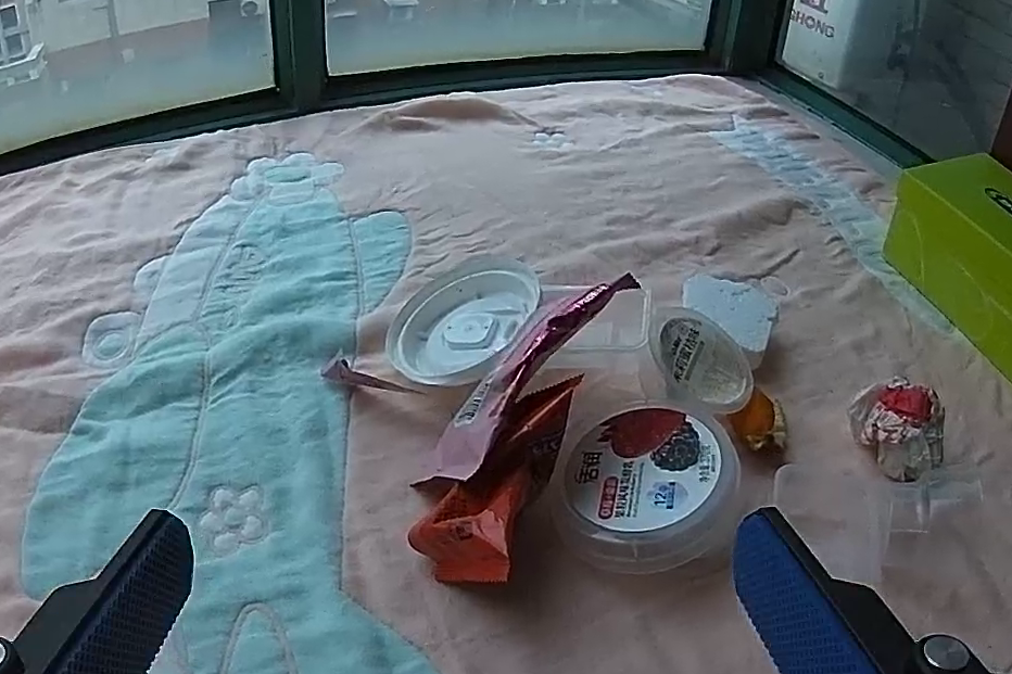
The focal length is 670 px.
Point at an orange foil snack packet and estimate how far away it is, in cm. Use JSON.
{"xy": [467, 532], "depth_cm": 25.4}
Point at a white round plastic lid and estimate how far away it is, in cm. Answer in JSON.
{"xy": [448, 331], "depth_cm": 39.0}
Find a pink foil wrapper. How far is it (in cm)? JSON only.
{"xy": [472, 430], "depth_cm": 27.7}
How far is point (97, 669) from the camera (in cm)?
7.3
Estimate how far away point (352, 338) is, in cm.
40.3
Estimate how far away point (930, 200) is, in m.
0.431
